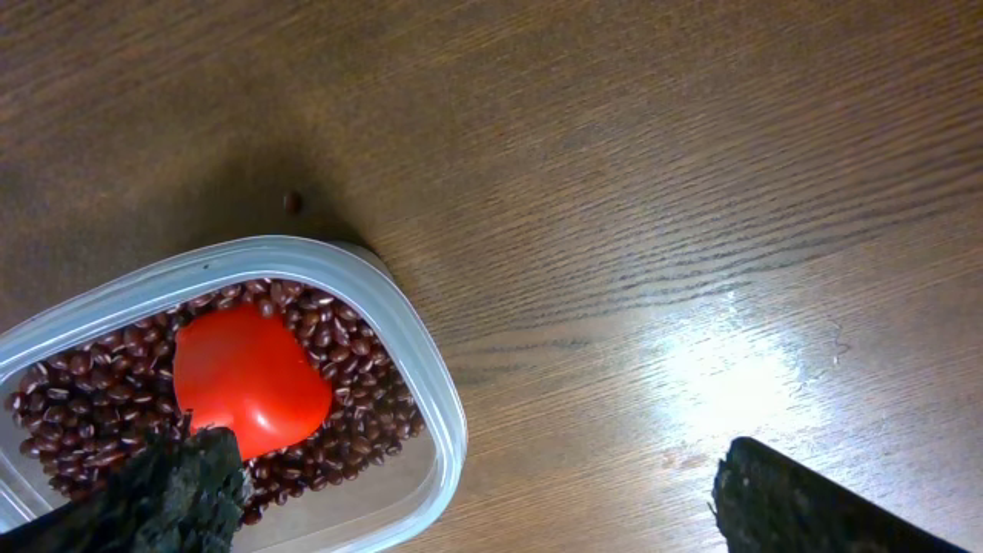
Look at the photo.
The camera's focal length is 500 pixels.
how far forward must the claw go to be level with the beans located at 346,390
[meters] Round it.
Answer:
0.08 meters
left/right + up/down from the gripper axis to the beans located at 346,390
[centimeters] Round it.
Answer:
left by 5 centimeters and down by 5 centimeters
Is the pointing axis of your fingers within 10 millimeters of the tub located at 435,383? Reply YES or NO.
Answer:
NO
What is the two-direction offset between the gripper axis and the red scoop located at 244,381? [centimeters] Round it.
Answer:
left by 8 centimeters and down by 3 centimeters
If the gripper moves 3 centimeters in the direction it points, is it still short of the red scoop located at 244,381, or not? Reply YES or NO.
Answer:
YES
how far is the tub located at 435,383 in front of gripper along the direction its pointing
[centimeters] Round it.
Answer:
6 centimeters
